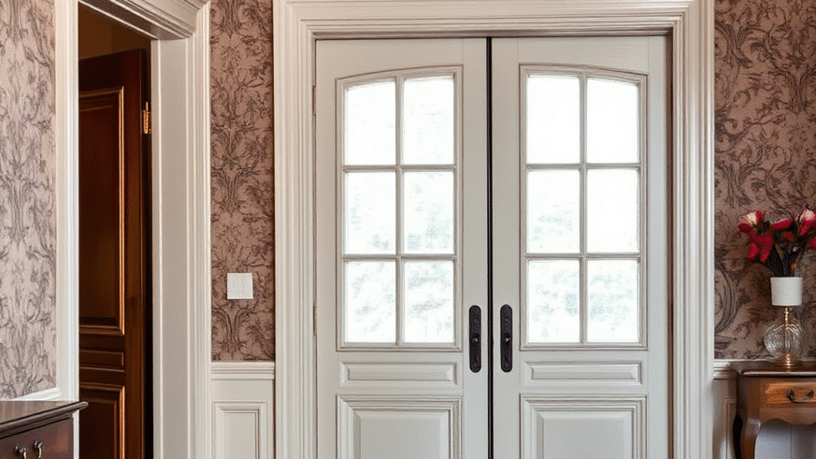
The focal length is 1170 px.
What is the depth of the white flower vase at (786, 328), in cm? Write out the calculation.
Edge pixels: (783, 276), (783, 367)
Real size: about 37.9 cm
Apparent size = 367 - 276 = 91 px
Distance from the camera = focal length * real size / apparent size = 1170 * 37.9 / 91 = 487.3 cm
